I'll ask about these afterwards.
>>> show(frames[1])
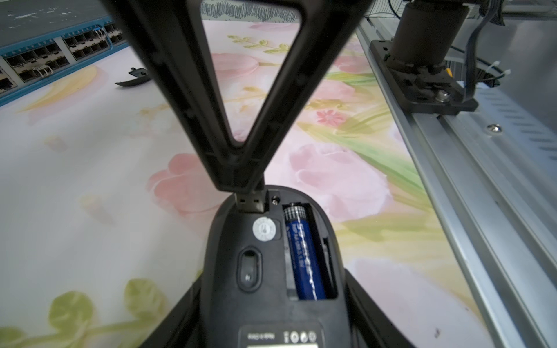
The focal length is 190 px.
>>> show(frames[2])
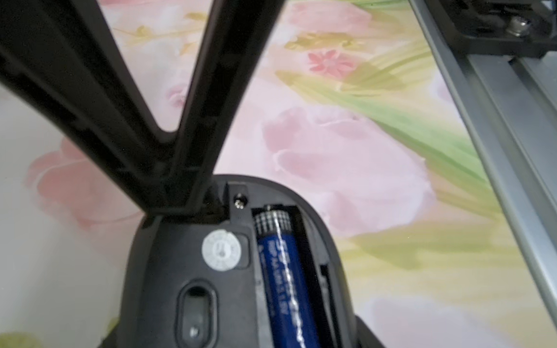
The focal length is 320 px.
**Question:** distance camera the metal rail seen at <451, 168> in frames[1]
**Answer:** 15.2 cm

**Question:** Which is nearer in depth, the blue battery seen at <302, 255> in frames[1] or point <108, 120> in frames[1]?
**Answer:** the blue battery seen at <302, 255> in frames[1]

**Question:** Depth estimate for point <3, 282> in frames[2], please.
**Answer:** 10.2 cm

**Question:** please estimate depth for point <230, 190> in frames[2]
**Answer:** 8.9 cm

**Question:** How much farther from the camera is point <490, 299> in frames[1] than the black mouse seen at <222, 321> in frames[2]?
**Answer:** 2.4 cm

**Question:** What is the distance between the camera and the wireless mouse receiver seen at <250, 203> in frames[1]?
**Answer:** 8.3 cm

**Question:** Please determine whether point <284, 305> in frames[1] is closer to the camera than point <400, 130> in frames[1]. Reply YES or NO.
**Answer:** YES

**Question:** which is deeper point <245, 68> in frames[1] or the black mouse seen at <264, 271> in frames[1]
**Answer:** point <245, 68> in frames[1]

